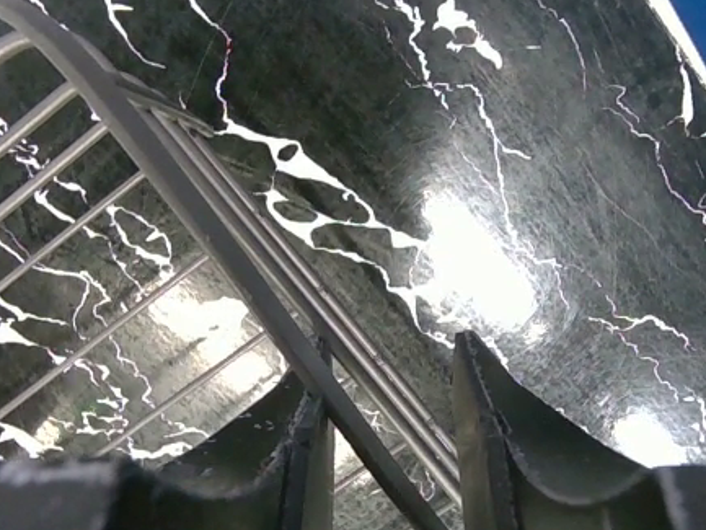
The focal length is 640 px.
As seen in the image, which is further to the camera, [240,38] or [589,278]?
[589,278]

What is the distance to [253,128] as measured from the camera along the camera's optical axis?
0.680 feet

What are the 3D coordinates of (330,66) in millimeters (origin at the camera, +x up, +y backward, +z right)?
(62, -201, -7)

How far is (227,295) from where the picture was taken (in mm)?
226

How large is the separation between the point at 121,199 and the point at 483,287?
12.6 centimetres

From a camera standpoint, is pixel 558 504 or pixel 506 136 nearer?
pixel 558 504

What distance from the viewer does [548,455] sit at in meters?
0.075

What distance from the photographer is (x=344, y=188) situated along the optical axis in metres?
0.214

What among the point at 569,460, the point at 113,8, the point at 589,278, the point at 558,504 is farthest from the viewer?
the point at 589,278

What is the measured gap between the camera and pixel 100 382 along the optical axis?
0.774ft

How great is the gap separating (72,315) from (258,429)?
0.530ft

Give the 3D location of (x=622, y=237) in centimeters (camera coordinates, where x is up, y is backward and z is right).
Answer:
(1.0, -22.0, 9.6)

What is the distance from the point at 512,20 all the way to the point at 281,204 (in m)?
0.095

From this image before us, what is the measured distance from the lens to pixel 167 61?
201mm

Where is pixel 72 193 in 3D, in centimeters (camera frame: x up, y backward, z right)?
(2.3, -21.4, -9.0)

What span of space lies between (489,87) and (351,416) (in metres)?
0.132

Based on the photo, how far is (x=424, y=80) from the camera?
20.3 cm

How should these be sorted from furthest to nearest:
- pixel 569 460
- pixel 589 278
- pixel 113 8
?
pixel 589 278
pixel 113 8
pixel 569 460

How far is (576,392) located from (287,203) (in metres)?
0.130

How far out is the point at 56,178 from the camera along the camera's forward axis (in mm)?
213

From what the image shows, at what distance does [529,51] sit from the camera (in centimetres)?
19.9

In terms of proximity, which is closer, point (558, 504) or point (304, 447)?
point (558, 504)

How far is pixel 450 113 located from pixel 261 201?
0.069 meters
